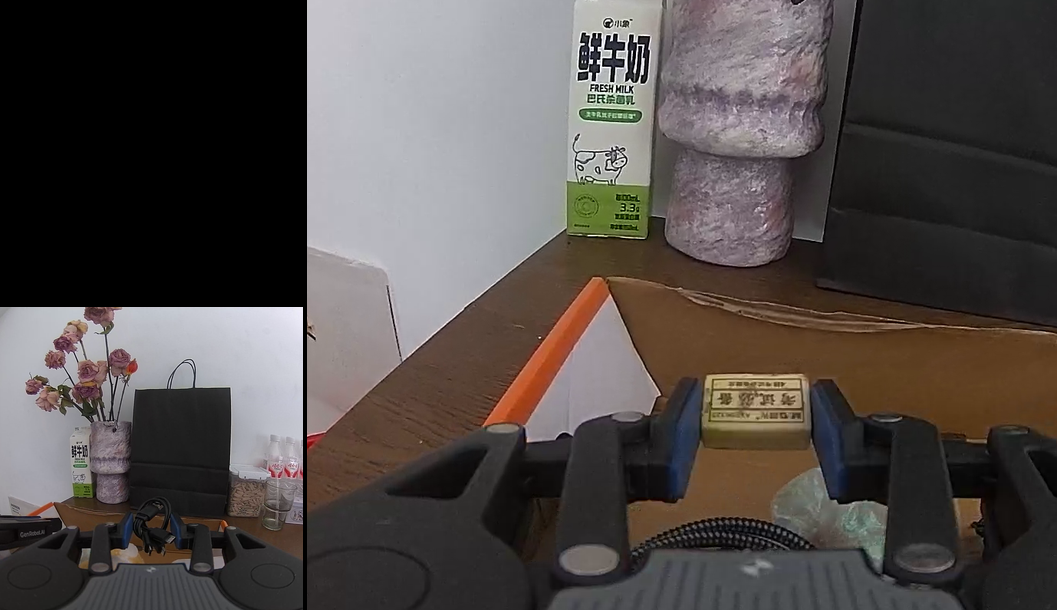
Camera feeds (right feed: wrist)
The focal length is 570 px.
Judging from the image, how far is the black paper bag at (x=1002, y=106) from pixel (x=593, y=194)? 33.2 centimetres
Give the depth of the milk carton at (x=614, y=106) relative to the camera. 44.2 centimetres
Quick sanity check: the small yellowish eraser at (x=757, y=411) more than 19 centimetres out from the camera? no
distance from camera to the brown desk at (x=457, y=367)? 31.6 centimetres
How much more distant than the open cardboard box at (x=887, y=352) is pixel (x=1000, y=140)? 9.9 centimetres
Could you tell me how far apart the milk carton at (x=614, y=106) and the small yellowish eraser at (x=757, y=411) really are? 37.0 centimetres
The brown desk at (x=457, y=367) is how far from the open cardboard box at (x=887, y=352)? 23.4 centimetres
Which is nearest the camera out of pixel (x=329, y=161) and the black paper bag at (x=1002, y=106)? the black paper bag at (x=1002, y=106)
